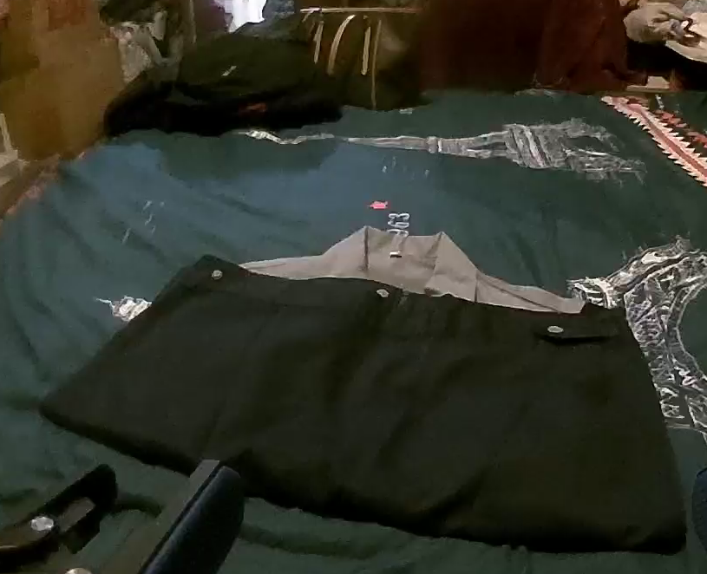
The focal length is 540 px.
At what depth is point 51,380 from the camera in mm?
481

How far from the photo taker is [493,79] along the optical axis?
1488 mm

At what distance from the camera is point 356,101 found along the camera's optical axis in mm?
1206

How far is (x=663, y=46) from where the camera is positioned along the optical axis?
134.0cm

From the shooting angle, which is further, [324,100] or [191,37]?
[191,37]

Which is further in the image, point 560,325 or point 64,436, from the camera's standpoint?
point 560,325

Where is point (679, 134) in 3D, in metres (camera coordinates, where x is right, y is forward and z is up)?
(0.689, 0.977, 0.348)

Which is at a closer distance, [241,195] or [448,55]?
[241,195]

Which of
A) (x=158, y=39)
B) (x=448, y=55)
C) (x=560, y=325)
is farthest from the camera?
(x=158, y=39)

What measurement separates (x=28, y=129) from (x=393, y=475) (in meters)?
1.770

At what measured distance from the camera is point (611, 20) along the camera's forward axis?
4.400 feet

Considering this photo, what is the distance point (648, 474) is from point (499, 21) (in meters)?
1.451

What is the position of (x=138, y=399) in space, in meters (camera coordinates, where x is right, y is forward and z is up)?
(-0.195, 0.445, -0.095)

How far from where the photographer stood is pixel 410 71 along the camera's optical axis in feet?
3.918

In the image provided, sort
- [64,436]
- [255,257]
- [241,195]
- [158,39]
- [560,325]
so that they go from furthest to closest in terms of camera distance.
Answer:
[158,39] > [241,195] > [255,257] > [560,325] > [64,436]

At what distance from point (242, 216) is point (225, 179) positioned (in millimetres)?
154

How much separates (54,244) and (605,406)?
29.49 inches

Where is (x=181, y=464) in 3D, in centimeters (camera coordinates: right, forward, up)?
(-13.9, 39.0, -13.4)

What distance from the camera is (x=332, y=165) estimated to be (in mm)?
919

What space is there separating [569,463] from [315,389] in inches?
8.54

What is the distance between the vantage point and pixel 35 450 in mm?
412

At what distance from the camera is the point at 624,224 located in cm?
67.1

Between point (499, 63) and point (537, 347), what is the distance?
1257 millimetres
